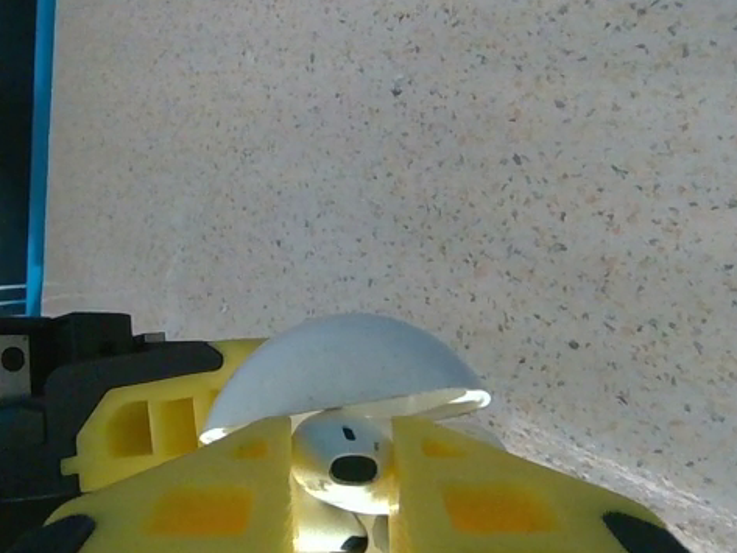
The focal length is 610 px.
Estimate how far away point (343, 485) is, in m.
0.086
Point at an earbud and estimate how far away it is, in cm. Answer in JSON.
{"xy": [342, 450], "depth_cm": 8.6}
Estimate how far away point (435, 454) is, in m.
0.078
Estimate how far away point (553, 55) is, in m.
0.231
